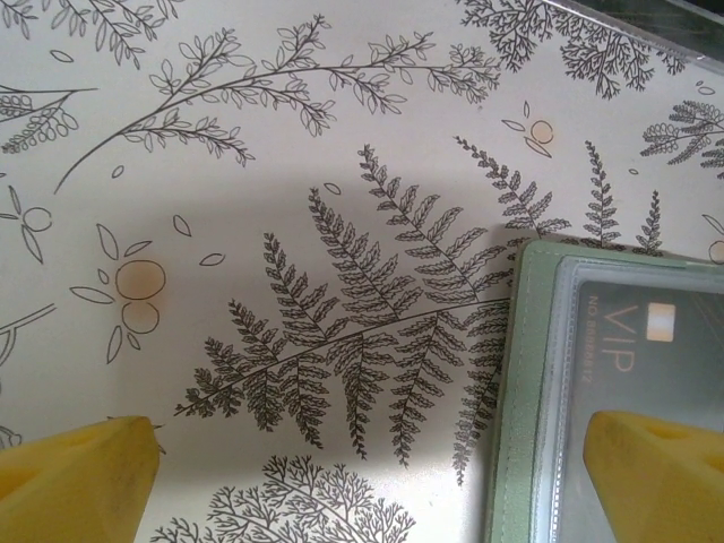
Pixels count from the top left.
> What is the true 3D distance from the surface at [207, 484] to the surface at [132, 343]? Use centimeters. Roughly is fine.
4cm
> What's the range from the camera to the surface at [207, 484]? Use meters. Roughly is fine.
0.12m
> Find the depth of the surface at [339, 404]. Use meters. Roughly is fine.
0.13m
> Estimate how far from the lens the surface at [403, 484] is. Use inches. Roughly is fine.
5in
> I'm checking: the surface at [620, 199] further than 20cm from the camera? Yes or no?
no
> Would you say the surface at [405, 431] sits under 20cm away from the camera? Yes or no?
yes
